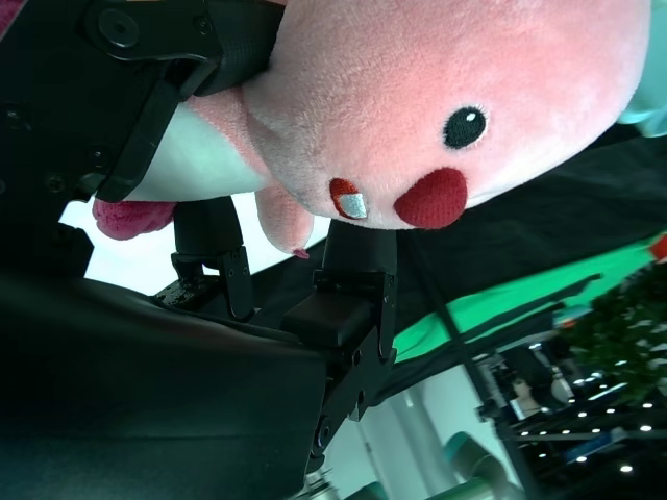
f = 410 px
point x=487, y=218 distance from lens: 0.755 m.
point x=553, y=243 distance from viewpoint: 0.759 m.
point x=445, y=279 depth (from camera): 0.712 m.
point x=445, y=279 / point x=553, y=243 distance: 0.229 m.
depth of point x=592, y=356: 3.312 m.
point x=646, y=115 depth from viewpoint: 0.312 m.
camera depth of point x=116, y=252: 0.345 m.
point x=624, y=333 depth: 3.177 m.
